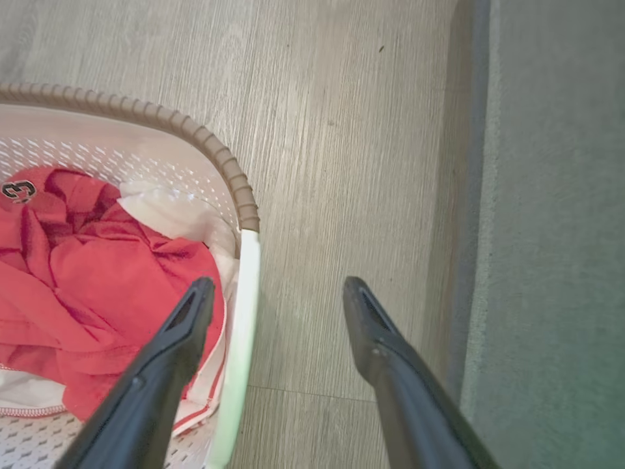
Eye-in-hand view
1. Say the depth of pixel x=69, y=270. Reply in plain English.
It's roughly 220 mm from the lens.
2. Let me know the depth of pixel x=394, y=303. Reply in plain English.
I'd estimate 323 mm.
3. Depth reading at pixel x=333, y=258? Reply in plain English.
Close to 327 mm.
4. Does the camera see pixel x=355, y=451 at a greater distance than pixel x=219, y=79?
No.
